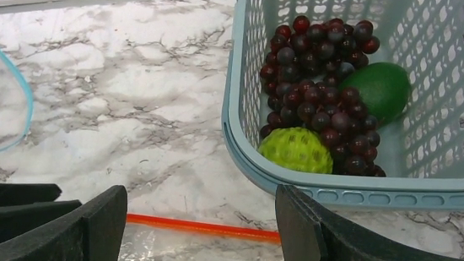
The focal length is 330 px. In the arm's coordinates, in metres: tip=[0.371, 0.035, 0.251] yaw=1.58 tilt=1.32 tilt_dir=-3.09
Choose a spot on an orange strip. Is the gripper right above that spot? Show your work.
Orange strip: at (206, 228)
Spot straight below the gripper: (238, 257)
Error right in the image ≈ -0.034 m
Error up in the image ≈ 0.030 m
Image right, in the arm's axes = (cos(yaw), sin(yaw)) = (cos(1.58), sin(1.58)) = (-0.009, 1.000)
Image up, in the arm's axes = (-sin(yaw), cos(yaw)) = (-1.000, -0.009)
Move = error right * image right + error up * image up = -0.034 * (-0.009, 1.000) + 0.030 * (-1.000, -0.009) = (-0.030, -0.034) m
Target = tip + move = (0.371, 0.035) + (-0.030, -0.034) = (0.341, 0.001) m
Distance to move = sqrt((-0.030)^2 + (-0.034)^2) = 0.045 m
Lined up (within 0.02 m)? 0.045 >= 0.02, so no
